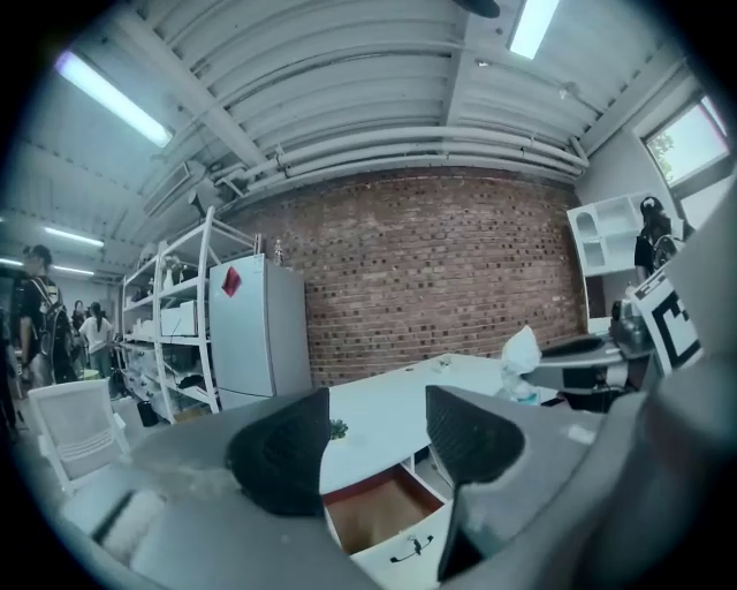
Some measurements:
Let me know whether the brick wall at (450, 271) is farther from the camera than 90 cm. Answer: yes
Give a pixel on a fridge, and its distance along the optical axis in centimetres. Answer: (259, 327), 87 cm
